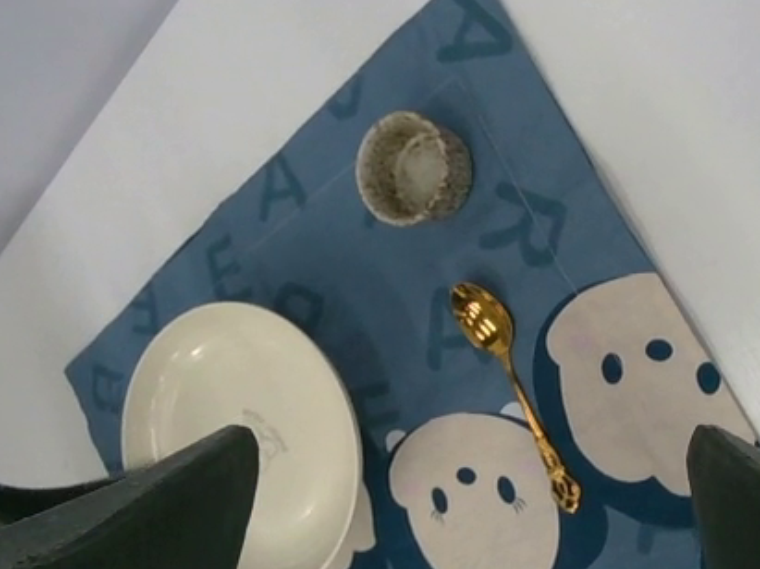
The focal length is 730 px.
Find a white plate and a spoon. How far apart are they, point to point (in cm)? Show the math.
White plate: pixel (226, 364), depth ~ 51.3 cm
Spoon: pixel (485, 322), depth ~ 47.1 cm
Offset across the image ~ 18.6 cm
Depth offset = 51.3 - 47.1 = 4.2 cm
Total distance = sqrt(offset across the image**2 + depth offset**2) = sqrt(18.6**2 + 4.2**2) = 19.1 cm
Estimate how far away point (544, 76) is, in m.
0.453
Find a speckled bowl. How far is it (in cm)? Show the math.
Pixel: (411, 161)
Edges: (358, 178), (468, 154)
Size in pixels = sqrt((468 - 358)**2 + (178 - 154)**2) = 113 px
Real size ~ 7.7 cm
Depth = focal length * real size / size in pixels = 730 * 7.7 / 113 = 49.7 cm
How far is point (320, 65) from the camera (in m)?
0.540
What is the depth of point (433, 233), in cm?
50.3
